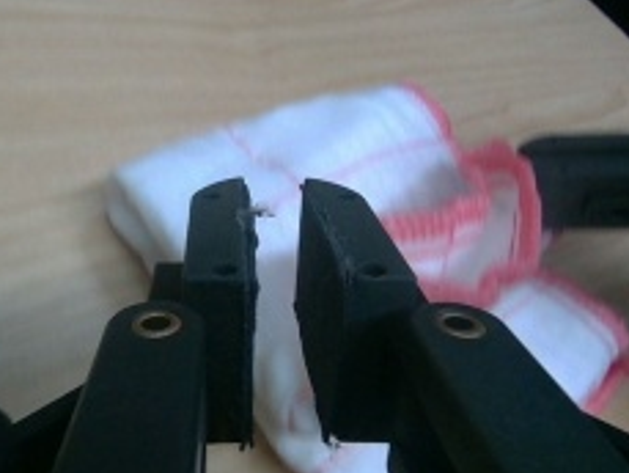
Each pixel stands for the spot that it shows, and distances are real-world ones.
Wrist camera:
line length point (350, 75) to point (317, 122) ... 8cm
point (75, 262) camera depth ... 15cm
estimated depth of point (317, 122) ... 20cm
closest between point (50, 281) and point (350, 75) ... point (50, 281)
